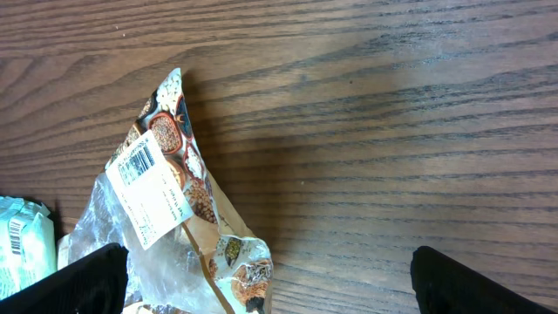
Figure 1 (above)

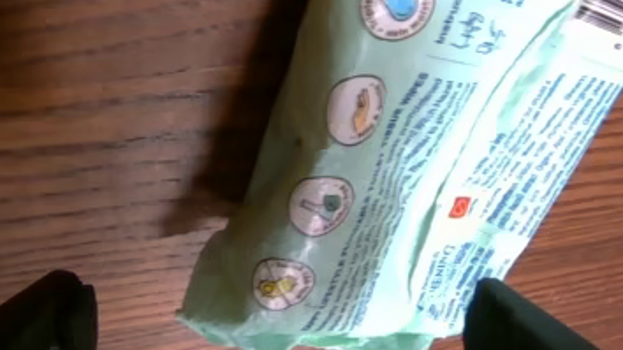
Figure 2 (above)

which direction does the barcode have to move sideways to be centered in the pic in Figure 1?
right

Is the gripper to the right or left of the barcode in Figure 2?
left

